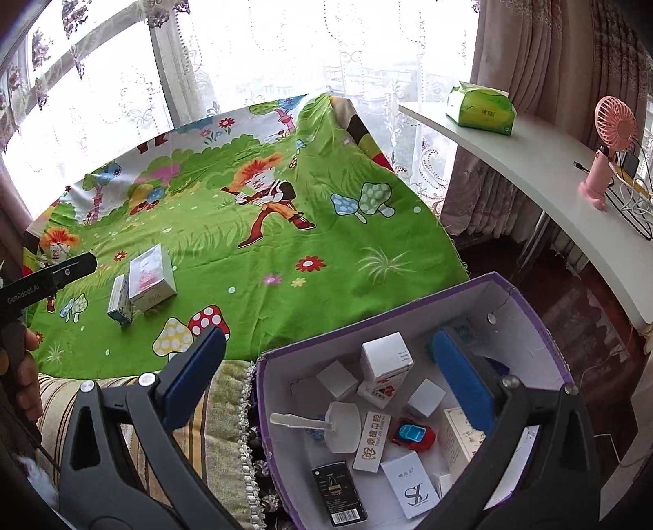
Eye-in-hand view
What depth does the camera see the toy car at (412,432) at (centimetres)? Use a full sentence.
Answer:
The distance from the camera to the toy car at (412,432) is 21.6 cm.
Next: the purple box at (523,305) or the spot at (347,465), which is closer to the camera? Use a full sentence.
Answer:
From the camera's viewpoint, the closer of the purple box at (523,305) and the spot at (347,465) is the spot at (347,465).
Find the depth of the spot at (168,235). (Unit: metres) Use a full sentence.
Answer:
In this image, the depth of the spot at (168,235) is roughly 0.399 m.
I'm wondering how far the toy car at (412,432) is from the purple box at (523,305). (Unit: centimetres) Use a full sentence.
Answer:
The actual distance between the purple box at (523,305) and the toy car at (412,432) is close to 19.8 cm.
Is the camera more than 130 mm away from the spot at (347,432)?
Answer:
yes
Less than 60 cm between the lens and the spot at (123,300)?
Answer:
yes
